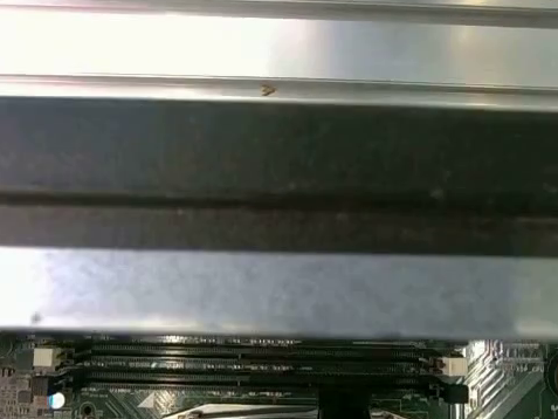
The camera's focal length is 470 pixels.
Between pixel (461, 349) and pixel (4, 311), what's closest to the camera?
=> Pixel (4, 311).
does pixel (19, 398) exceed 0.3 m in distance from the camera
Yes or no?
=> No.
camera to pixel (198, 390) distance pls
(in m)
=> 0.179 m.
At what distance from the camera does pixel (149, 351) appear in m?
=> 0.182 m.
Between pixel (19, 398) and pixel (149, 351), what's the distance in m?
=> 0.053 m.
